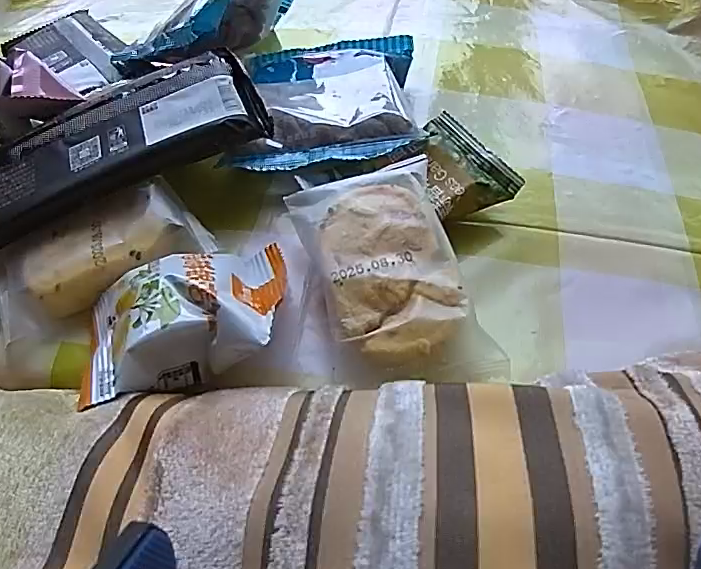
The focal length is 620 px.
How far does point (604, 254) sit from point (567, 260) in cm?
1.6

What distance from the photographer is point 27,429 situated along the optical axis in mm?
137

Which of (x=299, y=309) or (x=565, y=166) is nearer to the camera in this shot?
(x=299, y=309)

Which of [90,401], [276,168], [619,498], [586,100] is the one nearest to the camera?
[619,498]

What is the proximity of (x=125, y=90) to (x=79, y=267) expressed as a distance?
0.264 ft

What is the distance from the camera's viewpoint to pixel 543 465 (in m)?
0.115

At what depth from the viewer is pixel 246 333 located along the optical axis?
16.9 centimetres

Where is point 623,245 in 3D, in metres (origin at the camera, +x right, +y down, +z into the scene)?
(0.103, -0.017, 0.219)

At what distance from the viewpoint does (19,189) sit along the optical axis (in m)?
0.209

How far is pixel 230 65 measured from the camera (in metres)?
0.234

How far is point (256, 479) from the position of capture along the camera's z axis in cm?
12.1

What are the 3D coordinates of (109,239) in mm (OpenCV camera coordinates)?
(-83, -17, 201)

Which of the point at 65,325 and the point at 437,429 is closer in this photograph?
the point at 437,429

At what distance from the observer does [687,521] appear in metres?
0.102

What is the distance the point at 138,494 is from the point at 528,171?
7.76 inches

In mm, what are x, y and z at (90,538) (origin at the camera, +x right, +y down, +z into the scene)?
(-55, 50, 111)

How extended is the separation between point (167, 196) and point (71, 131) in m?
0.056

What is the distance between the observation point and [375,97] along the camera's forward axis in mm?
242

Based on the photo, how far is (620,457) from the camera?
4.49 inches

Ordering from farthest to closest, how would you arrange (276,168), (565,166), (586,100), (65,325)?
(586,100)
(565,166)
(276,168)
(65,325)

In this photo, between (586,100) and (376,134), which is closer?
(376,134)

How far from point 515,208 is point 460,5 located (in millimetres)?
186
